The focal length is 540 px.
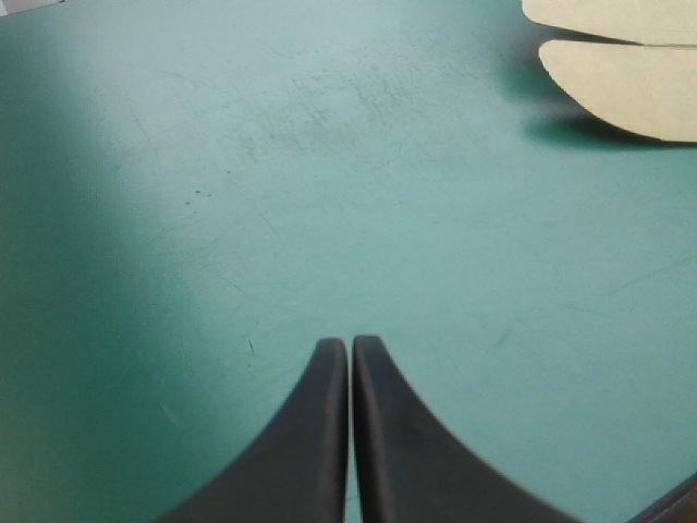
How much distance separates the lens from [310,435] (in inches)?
3.08

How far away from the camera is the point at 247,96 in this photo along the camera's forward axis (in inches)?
19.42

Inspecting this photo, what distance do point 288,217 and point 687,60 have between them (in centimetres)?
33.8

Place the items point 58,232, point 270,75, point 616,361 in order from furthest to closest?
point 270,75 > point 58,232 > point 616,361

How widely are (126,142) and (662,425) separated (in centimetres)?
42.1

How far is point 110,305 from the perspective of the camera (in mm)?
334

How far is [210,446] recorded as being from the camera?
0.270 metres

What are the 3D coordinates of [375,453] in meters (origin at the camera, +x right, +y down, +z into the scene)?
(0.004, 0.030, 0.074)

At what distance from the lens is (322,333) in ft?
1.021

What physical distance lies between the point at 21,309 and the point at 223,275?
12.4cm

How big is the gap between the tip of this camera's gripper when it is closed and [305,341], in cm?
19.2

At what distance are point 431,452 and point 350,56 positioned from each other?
0.504 m

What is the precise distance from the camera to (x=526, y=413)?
0.273m

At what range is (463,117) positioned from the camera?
45.2 cm

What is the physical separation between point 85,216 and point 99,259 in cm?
4.9

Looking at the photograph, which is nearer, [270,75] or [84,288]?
[84,288]

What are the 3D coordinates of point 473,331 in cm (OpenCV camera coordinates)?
(7.3, 5.5, 30.7)

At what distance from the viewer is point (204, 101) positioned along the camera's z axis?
1.608 ft

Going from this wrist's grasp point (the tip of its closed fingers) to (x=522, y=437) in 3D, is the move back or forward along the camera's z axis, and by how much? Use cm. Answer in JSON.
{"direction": "forward", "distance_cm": 14.4}

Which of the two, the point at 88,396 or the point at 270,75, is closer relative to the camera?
the point at 88,396

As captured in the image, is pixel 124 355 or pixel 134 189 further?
pixel 134 189

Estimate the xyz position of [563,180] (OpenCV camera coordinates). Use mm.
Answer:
(158, -39, 391)

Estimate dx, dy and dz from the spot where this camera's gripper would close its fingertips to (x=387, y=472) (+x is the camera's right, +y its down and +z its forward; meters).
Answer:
(0.004, -0.001, -0.051)

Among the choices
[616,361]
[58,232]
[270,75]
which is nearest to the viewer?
[616,361]

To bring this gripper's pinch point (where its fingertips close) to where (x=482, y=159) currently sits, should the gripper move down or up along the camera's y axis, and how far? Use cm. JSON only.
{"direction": "up", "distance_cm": 8.9}

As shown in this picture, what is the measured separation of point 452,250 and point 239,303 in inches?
5.51

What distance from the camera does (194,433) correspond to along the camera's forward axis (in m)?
0.275
